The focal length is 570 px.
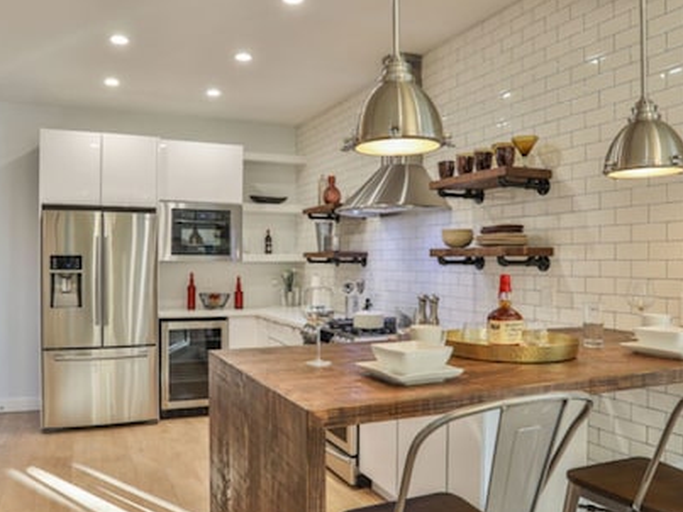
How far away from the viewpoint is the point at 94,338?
4443 mm

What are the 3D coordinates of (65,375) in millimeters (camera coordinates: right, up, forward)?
(-2235, -966, 4357)

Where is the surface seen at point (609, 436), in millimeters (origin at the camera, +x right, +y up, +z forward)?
(1227, -838, 2763)

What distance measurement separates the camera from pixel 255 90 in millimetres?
4742

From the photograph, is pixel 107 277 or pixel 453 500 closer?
pixel 453 500

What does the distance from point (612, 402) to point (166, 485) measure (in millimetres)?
2506

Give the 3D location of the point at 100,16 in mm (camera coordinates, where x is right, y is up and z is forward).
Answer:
(-1413, 1407, 3230)

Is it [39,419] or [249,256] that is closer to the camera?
[39,419]

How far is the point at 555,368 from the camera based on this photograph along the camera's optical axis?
6.09 ft

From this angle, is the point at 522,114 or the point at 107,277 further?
the point at 107,277

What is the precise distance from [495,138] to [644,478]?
219cm

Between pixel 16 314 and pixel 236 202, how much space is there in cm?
225

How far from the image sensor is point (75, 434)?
431cm

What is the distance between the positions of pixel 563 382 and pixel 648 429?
1.23 metres

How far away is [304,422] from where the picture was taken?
1285mm

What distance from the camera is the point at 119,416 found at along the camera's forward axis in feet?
14.9

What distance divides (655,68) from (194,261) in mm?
3845

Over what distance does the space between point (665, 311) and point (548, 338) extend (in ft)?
2.34

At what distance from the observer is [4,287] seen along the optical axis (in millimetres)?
4820

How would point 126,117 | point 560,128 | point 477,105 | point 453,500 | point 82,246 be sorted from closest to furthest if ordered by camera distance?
point 453,500
point 560,128
point 477,105
point 82,246
point 126,117

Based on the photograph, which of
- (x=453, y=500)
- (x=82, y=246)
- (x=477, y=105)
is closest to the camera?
(x=453, y=500)

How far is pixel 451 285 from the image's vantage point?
12.2ft

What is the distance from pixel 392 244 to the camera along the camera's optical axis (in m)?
4.42
